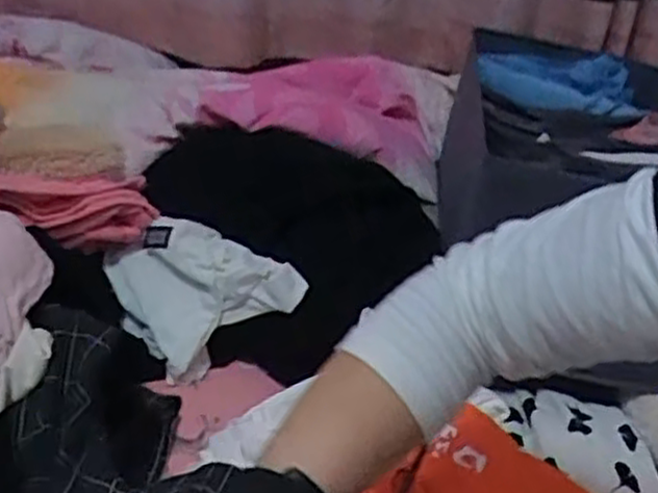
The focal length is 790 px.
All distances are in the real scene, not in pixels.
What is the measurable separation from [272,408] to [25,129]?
18.04 inches

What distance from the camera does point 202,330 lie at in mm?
804

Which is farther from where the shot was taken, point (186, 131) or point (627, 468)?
point (186, 131)

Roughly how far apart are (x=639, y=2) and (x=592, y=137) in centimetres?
51.1

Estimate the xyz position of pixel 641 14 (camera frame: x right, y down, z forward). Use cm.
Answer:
(51.7, -38.5, 132.9)

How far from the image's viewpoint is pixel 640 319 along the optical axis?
345 millimetres

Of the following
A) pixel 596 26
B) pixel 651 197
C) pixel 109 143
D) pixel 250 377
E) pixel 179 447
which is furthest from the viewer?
pixel 596 26

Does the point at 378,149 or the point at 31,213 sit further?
the point at 378,149

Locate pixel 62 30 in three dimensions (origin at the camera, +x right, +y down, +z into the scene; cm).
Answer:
(-43.0, -34.9, 126.7)

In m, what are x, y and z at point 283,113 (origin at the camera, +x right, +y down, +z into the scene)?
(-0.055, -0.160, 0.955)

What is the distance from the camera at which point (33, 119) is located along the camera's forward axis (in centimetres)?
93.8

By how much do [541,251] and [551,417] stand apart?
37.6 centimetres

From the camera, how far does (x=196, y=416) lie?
2.499ft

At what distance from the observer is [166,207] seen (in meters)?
0.84

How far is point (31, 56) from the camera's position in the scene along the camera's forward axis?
1.18 m

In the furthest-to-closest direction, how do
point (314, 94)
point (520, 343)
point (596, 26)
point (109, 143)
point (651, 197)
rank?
point (596, 26) → point (314, 94) → point (109, 143) → point (520, 343) → point (651, 197)

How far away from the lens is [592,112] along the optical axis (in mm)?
983

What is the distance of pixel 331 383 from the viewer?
41.6 cm

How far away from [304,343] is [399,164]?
291 millimetres

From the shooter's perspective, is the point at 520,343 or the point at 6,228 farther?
the point at 6,228

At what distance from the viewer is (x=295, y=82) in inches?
40.96

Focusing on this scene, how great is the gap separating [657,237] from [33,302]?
0.48 meters

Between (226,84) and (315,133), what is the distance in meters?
0.12
